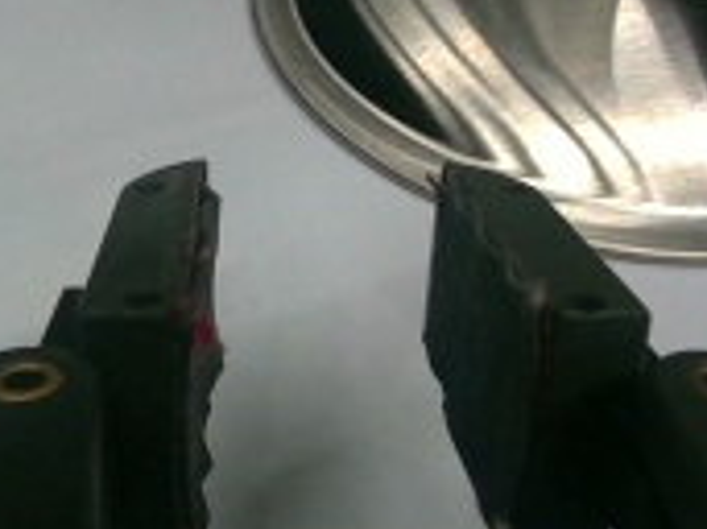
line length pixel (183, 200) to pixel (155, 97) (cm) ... 8.8
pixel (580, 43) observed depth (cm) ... 18.3
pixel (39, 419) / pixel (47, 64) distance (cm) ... 12.7
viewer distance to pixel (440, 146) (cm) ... 16.4
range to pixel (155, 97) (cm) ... 17.0
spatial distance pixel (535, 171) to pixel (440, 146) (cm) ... 1.7
